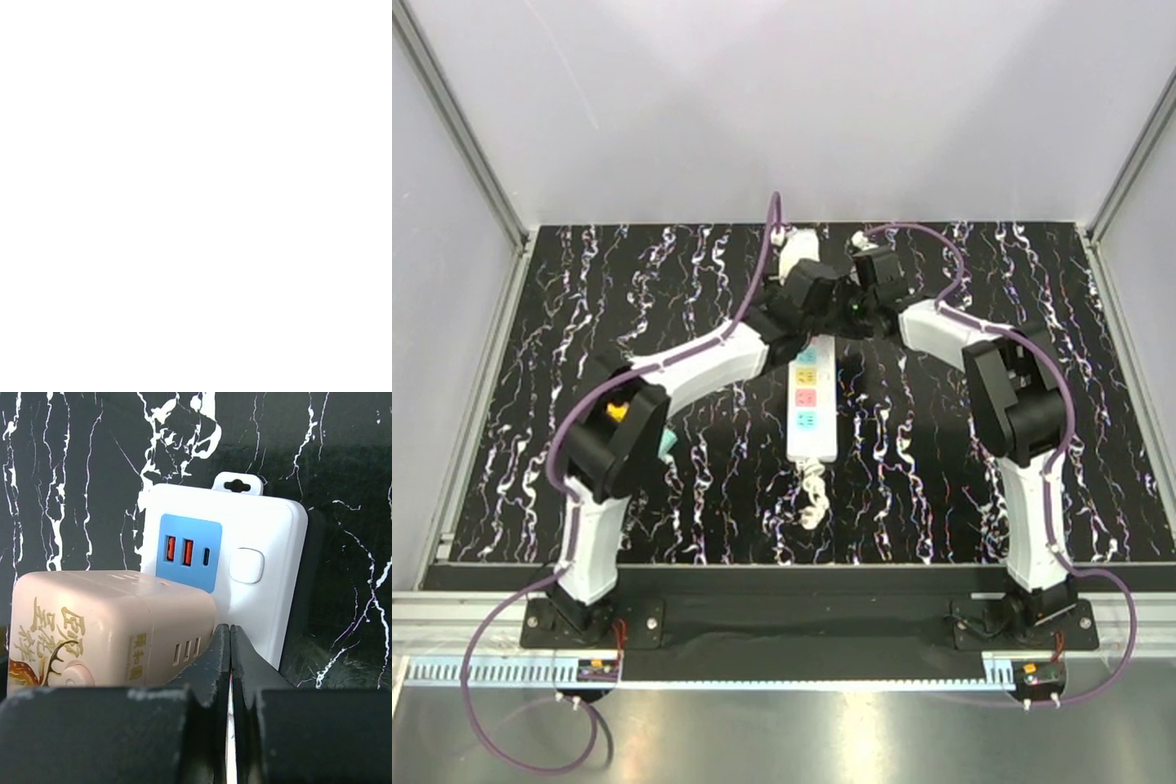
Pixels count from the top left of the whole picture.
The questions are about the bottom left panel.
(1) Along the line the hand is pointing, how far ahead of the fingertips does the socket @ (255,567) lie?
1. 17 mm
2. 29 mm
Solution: 1. 17 mm
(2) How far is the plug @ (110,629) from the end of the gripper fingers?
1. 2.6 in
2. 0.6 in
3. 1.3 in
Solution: 1. 2.6 in
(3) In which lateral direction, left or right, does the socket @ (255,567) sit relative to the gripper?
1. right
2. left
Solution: 1. right
